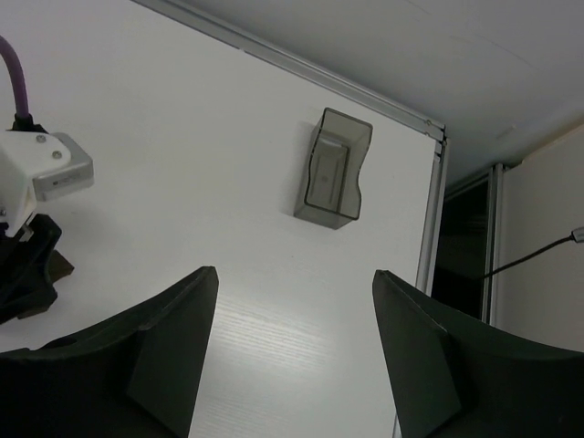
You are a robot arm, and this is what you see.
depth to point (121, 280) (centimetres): 43.7
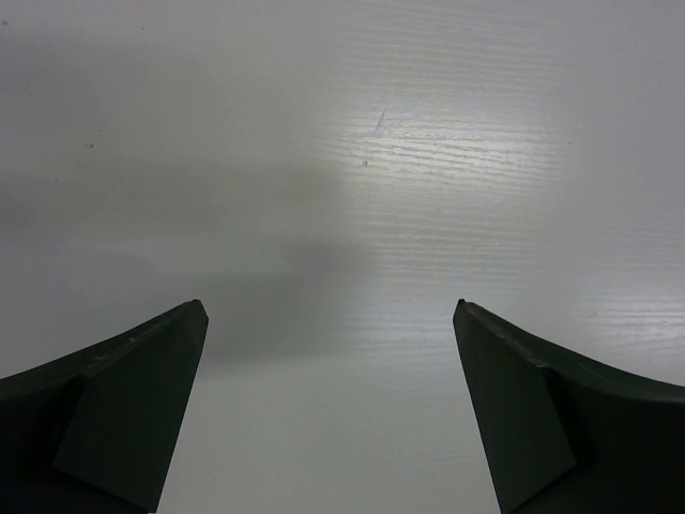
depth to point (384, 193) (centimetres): 20.0
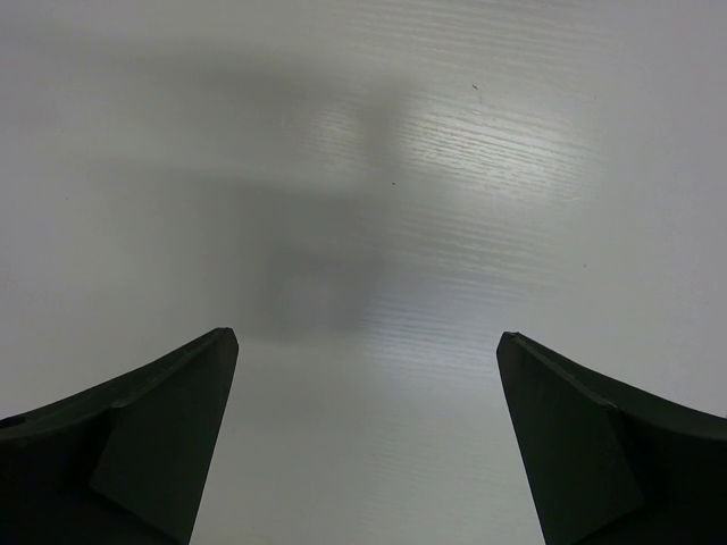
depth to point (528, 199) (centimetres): 24.1
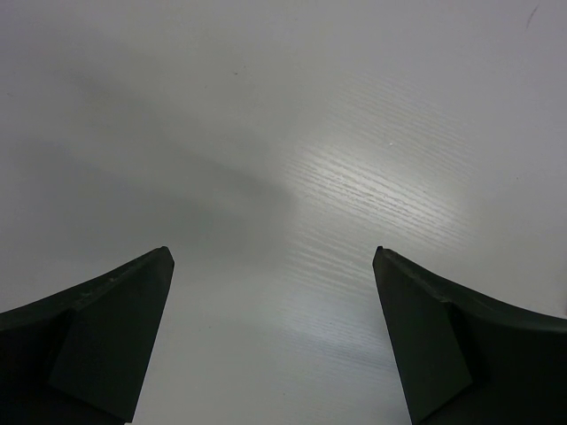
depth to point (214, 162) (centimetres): 23.3
